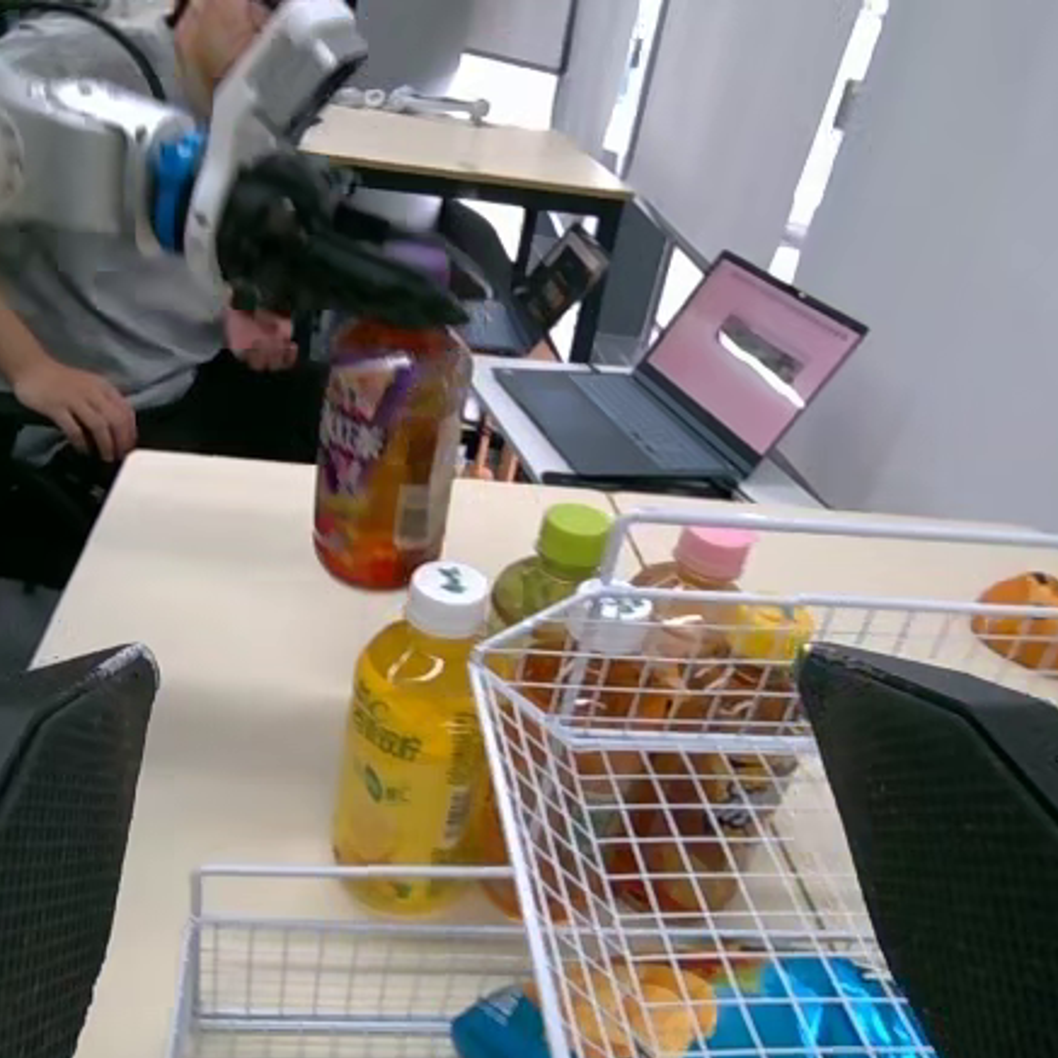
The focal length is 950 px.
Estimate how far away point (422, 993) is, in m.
0.37
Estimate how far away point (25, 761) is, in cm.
7.0
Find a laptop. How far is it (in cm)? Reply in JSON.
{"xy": [683, 422], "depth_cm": 123.3}
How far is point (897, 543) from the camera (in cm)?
73.1
